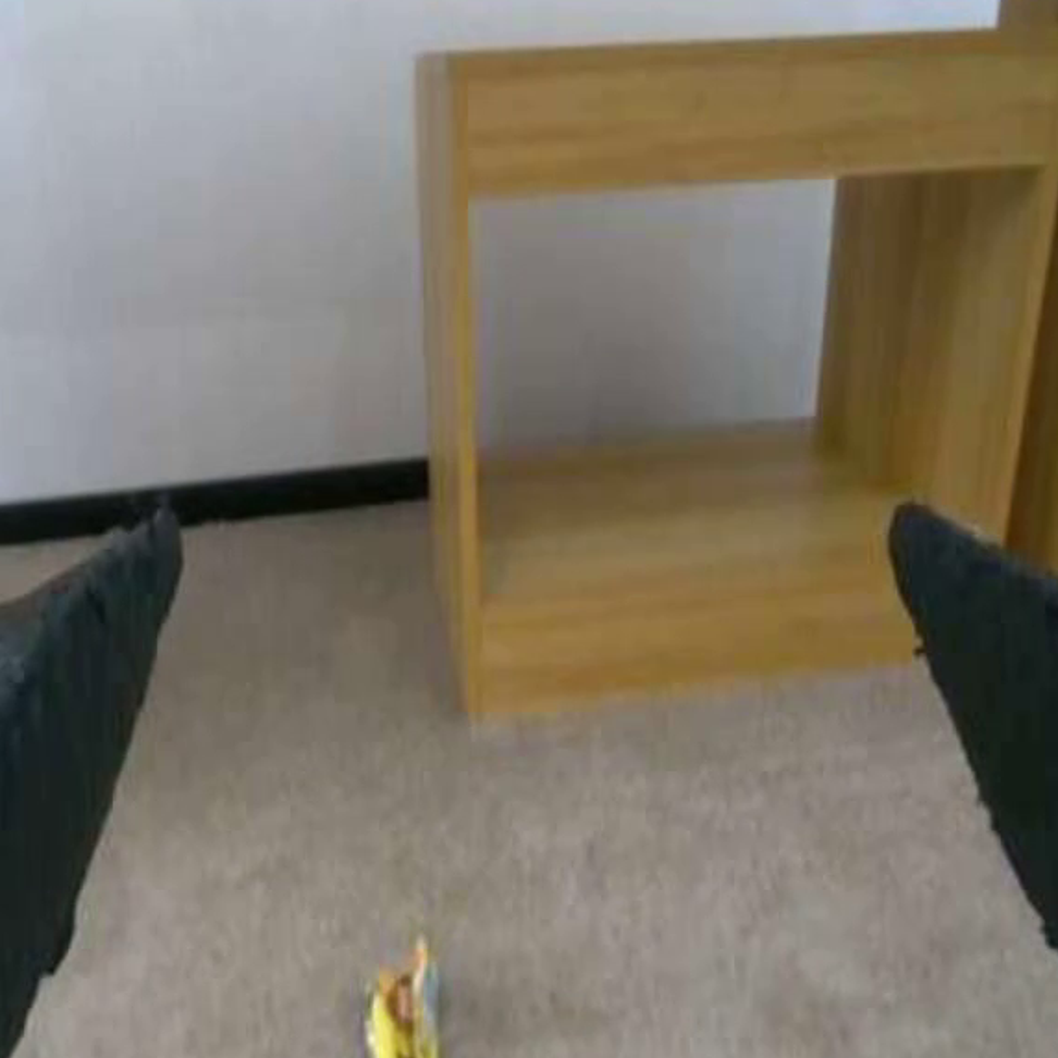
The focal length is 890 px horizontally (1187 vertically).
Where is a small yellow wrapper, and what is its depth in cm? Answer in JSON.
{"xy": [404, 1040], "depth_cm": 58.8}
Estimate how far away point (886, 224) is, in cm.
105.4
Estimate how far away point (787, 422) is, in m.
1.264
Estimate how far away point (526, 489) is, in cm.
111.2
